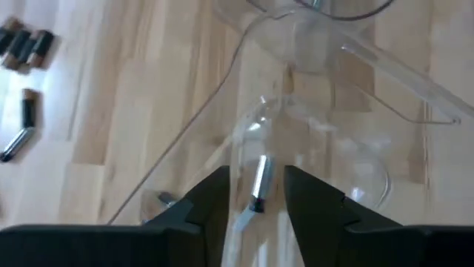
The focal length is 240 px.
Question: Is the gap between the gripper fingertips and the copper-topped dark cylindrical battery at 12,64 at most 10 cm, measured in a straight line?
Answer: No.

Question: Need to move the gripper away from the black-and-copper battery at 41,47 — which way sideways should it go?
Answer: Right.

